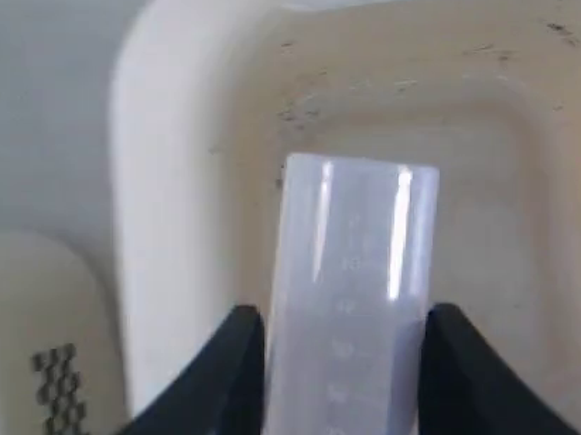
The real-world distance between the point at column 386, row 109 and the point at column 19, row 191 is approximately 8 in.
The real-world distance between the point at column 403, row 151 and the point at column 527, row 19 is approximately 4 in.
The real-world distance between the point at column 290, row 99 and the point at column 519, row 14 is approximately 5 in.
In this image, the depth of the point at column 19, row 191 is roughly 15 in.
From where the picture was taken, the point at column 527, row 19 is about 10 in away.
Between the point at column 578, row 9 and the point at column 386, row 109, the object deeper in the scene is the point at column 386, row 109.
The point at column 290, row 99 is at a depth of 13 in.
Of the two, the point at column 519, row 14 and the point at column 403, row 151, the farther is the point at column 403, row 151.
